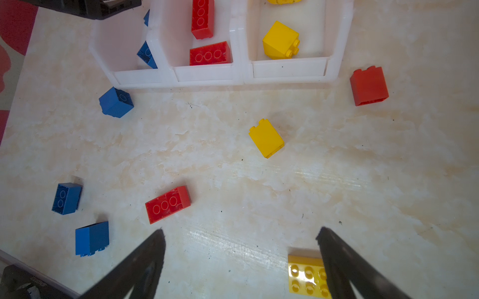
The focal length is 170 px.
- What width must the gripper clear to close on the yellow square brick seen at (266, 138)? Answer in a sentence.
- The real width of the yellow square brick seen at (266, 138) is roughly 0.031 meters.
- How far back from the lens is the red square brick seen at (368, 86)? Answer in a sentence.
- The red square brick seen at (368, 86) lies at roughly 0.211 meters from the camera.
- How long would a straight line from the yellow studded oblong brick seen at (305, 276) to the yellow square brick seen at (266, 138) be? Answer in a sentence.
- Measured point to point, the yellow studded oblong brick seen at (305, 276) and the yellow square brick seen at (266, 138) are 0.162 meters apart.
- Depth reading at the yellow studded oblong brick seen at (305, 276)? Answer in a sentence.
- Looking through the camera, the yellow studded oblong brick seen at (305, 276) is about 0.200 meters away.
